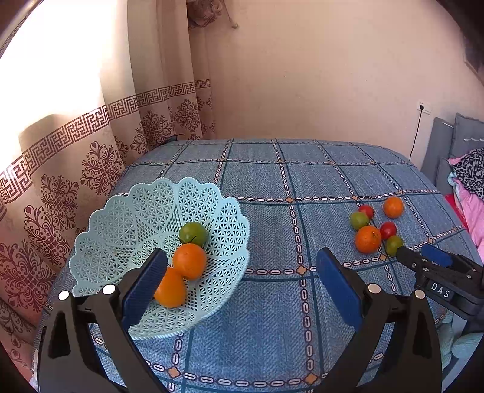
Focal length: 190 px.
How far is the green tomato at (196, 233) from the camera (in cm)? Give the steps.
Real span ≈ 3.5 cm
Endpoints: (179, 230), (208, 236)
Span in pixels = √((208 - 179)² + (236 - 230)²) = 30 px
Distance = focal length × real span / span in pixels = 190 × 3.5 / 30 = 22.2 cm
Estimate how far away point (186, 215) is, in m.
0.25
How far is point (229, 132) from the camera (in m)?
1.12
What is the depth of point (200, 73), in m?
0.85
